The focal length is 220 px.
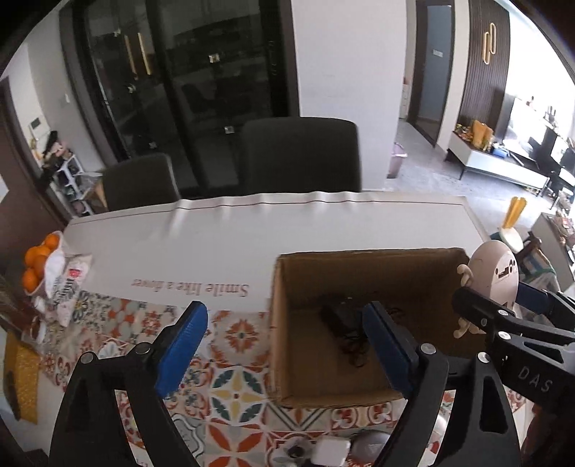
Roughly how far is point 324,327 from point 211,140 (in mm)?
1436

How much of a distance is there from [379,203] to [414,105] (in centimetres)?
329.6

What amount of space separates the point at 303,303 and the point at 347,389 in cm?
14.5

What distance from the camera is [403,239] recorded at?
0.414m

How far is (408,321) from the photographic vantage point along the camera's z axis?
11.65 inches

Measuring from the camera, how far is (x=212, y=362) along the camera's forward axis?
0.977 ft

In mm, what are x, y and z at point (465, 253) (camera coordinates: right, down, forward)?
(217, 11, 201)

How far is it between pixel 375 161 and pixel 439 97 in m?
2.351

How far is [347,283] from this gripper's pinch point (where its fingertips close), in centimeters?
15.4

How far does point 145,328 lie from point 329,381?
13.17 inches

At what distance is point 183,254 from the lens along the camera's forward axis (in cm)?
43.7

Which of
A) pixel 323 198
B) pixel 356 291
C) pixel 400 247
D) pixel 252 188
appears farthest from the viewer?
pixel 252 188

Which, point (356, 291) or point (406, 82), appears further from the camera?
point (406, 82)

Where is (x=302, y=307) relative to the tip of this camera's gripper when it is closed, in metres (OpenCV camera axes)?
(0.027, 0.060, 0.192)

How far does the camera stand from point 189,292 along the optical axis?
38.0cm

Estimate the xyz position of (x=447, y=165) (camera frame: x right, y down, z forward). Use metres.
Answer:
(1.823, -0.888, 1.879)

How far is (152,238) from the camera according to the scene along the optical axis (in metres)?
0.475

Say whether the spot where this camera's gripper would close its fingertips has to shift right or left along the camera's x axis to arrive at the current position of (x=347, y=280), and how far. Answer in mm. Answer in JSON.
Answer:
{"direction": "right", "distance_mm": 75}

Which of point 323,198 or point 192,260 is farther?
point 323,198

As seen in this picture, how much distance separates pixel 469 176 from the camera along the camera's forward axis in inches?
68.40

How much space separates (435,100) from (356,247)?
3.426 metres

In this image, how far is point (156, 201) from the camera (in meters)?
0.592

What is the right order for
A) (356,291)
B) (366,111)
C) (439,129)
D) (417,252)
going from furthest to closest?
(439,129), (366,111), (356,291), (417,252)

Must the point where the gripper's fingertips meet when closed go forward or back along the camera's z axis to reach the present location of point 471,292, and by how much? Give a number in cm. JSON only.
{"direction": "back", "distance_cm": 3.0}

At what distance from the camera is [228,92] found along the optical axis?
1069 mm

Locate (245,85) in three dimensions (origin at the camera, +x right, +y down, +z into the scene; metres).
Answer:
(-0.230, -0.934, 1.039)

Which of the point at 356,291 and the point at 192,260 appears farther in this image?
the point at 192,260
